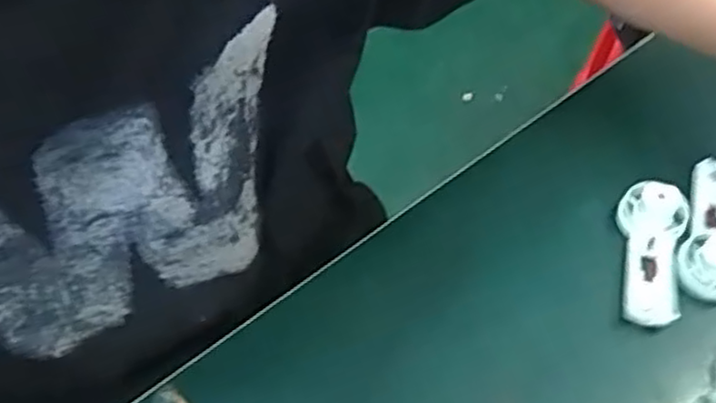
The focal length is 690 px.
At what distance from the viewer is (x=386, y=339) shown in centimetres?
40.9

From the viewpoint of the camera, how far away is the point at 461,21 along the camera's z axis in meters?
1.589

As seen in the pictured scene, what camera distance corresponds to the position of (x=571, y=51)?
149.9cm

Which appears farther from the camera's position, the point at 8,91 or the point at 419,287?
the point at 419,287

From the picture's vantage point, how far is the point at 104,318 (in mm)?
422

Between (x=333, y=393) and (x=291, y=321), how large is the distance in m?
0.048

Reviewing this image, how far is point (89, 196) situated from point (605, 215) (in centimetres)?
31.3

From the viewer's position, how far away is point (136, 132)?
1.135ft

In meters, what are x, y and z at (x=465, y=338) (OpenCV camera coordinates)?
(0.064, 0.081, 0.406)

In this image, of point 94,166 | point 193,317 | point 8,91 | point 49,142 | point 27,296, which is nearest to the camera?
point 8,91

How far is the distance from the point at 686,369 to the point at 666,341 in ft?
0.061

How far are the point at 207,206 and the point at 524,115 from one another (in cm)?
124.7

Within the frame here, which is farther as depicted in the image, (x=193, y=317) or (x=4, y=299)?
(x=193, y=317)

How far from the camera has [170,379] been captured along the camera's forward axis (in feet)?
1.242

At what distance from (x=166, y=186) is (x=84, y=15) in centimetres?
11.9

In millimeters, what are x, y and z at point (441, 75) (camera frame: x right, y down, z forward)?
(194, -294, 1592)

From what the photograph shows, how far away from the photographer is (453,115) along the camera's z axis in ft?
5.158

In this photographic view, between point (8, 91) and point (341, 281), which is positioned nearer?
point (8, 91)

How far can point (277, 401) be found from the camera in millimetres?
392

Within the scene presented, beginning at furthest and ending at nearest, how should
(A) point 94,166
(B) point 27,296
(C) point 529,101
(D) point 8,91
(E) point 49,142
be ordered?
(C) point 529,101 → (B) point 27,296 → (A) point 94,166 → (E) point 49,142 → (D) point 8,91

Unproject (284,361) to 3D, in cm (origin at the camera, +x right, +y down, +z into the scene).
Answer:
(-4.3, 9.3, 40.1)

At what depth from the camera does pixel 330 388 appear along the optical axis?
39.9cm

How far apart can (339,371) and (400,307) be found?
0.170 feet
